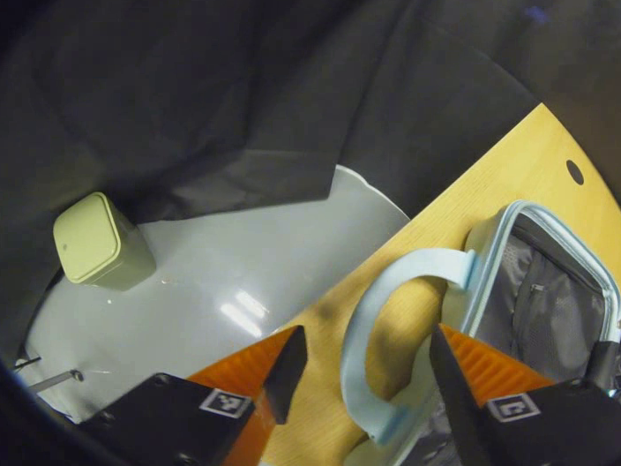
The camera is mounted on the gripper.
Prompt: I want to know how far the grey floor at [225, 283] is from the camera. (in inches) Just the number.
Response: 35.2

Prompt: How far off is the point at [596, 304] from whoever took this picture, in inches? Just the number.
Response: 7.0

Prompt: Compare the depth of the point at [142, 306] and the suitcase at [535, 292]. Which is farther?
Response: point at [142, 306]

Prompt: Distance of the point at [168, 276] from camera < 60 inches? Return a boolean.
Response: true

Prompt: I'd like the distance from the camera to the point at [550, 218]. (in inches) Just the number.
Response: 6.9

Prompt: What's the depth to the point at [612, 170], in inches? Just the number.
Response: 12.3

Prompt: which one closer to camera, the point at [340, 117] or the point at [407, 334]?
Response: point at [407, 334]

